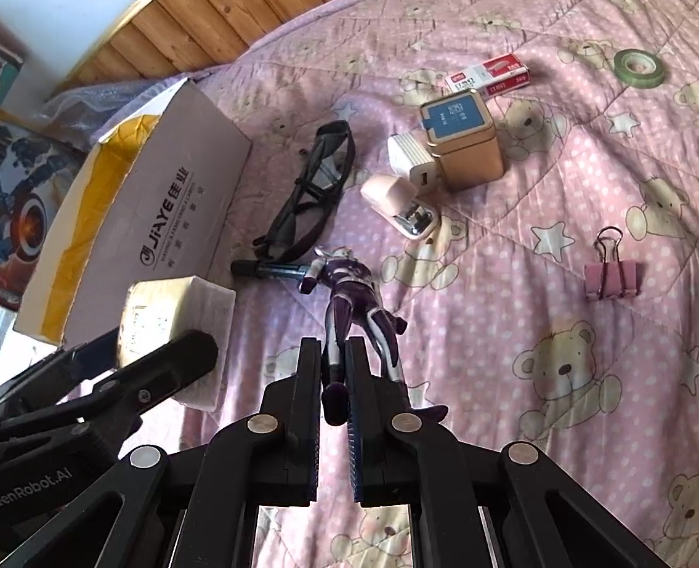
1. Let me know the depth of point (427, 15).
Roughly 15.2 inches.
2. Which has more distance from the camera: point (449, 467) or point (130, 175)?
Point (130, 175), I'd say.
3. Tell me whether point (268, 95) is closer to the camera than point (149, 256). (yes/no)
No.
4. How far is point (480, 61) from where the picture was taken?
11.9 inches, roughly.
5. What is the distance between the camera and point (226, 381)?
Roughly 11.5 inches from the viewpoint.
6. Estimate, in the real 3D scene, the distance from point (130, 175) to point (427, 15).
15.7 inches or so.
